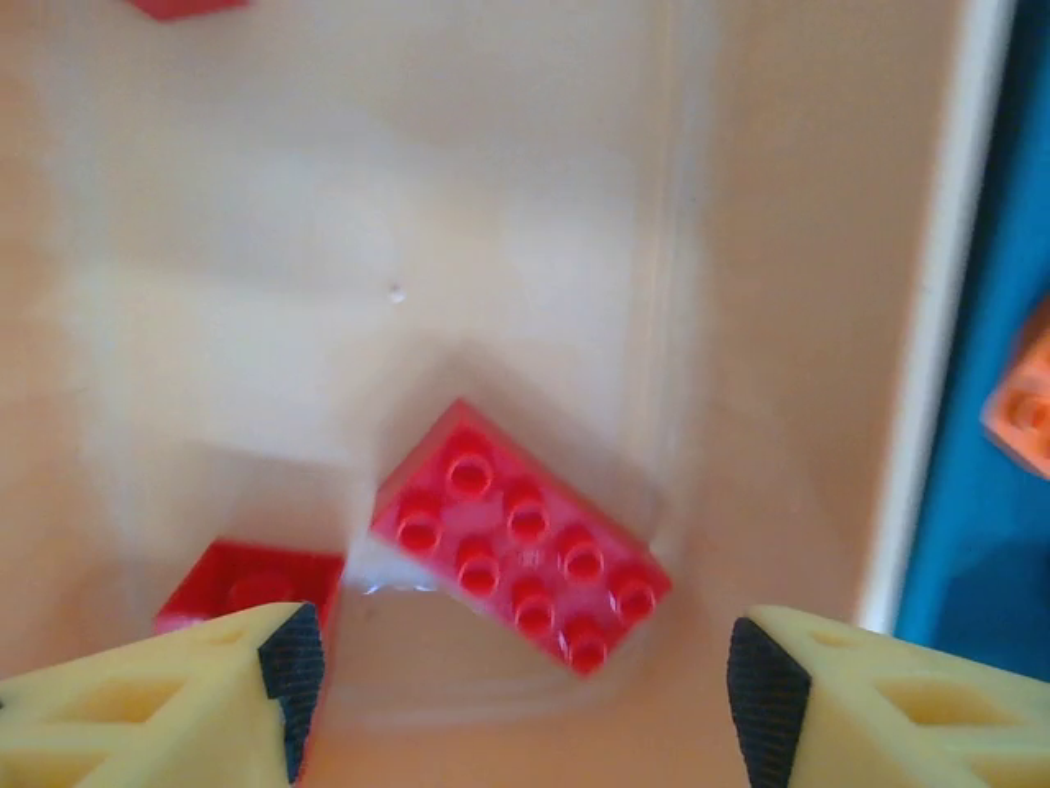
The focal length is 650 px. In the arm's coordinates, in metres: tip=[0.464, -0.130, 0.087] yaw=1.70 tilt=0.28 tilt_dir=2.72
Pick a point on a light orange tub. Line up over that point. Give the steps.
Light orange tub: at (328, 247)
Where the gripper would land: (496, 520)
Error right in the picture ≈ -0.033 m
Error up in the picture ≈ 0.057 m
Picture right, in the arm's axes = (cos(yaw), sin(yaw)) = (cos(1.70), sin(1.70)) = (-0.129, 0.992)
Picture up, in the arm's axes = (-sin(yaw), cos(yaw)) = (-0.992, -0.129)
Move = error right · picture right + error up · picture up = -0.033 · (-0.129, 0.992) + 0.057 · (-0.992, -0.129) = (-0.052, -0.040) m
New position = tip + move = (0.464, -0.130) + (-0.052, -0.040) = (0.412, -0.170) m
Length of the move = √((-0.052)² + (-0.040)²) = 0.066 m
Lined up already (within 0.02 m)? 0.066 ≥ 0.02, so no
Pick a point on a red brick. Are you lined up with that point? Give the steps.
Red brick: at (522, 539)
Where the gripper would land: (496, 520)
Error right in the picture ≈ 0.006 m
Error up in the picture ≈ -0.004 m
Picture right, in the arm's axes = (cos(yaw), sin(yaw)) = (cos(1.70), sin(1.70)) = (-0.129, 0.992)
Picture up, in the arm's axes = (-sin(yaw), cos(yaw)) = (-0.992, -0.129)
Move = error right · picture right + error up · picture up = 0.006 · (-0.129, 0.992) + (-0.004) · (-0.992, -0.129) = (0.003, 0.006) m
New position = tip + move = (0.464, -0.130) + (0.003, 0.006) = (0.467, -0.124) m
Length of the move = √(0.003² + 0.006²) = 0.007 m
Lined up (within 0.02 m)? 0.007 < 0.02, so yes
